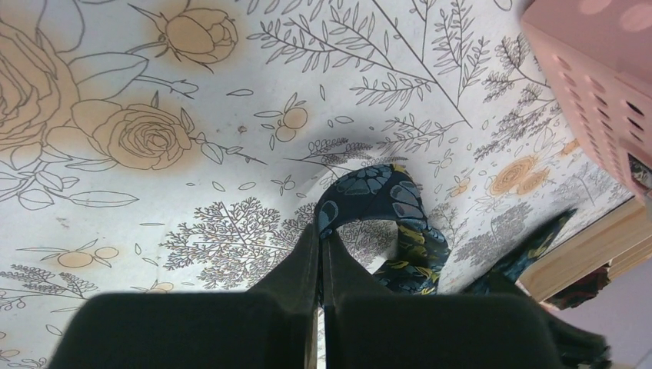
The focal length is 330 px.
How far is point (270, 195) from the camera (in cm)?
15.3
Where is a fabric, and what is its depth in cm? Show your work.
Pixel: (583, 291)
Opposite edges: (557, 306), (607, 275)
Size in the image = √((607 − 557)² + (306 − 275)²) = 59 px
Actual size ≈ 8.3 cm
Depth = focal length × actual size ÷ size in the image = 330 × 8.3 ÷ 59 = 46.4 cm
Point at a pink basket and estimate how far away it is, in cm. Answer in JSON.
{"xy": [590, 34], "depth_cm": 11.1}
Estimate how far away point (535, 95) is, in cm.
18.2
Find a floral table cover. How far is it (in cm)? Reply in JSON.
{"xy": [193, 109], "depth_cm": 10.8}
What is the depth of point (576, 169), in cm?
29.2
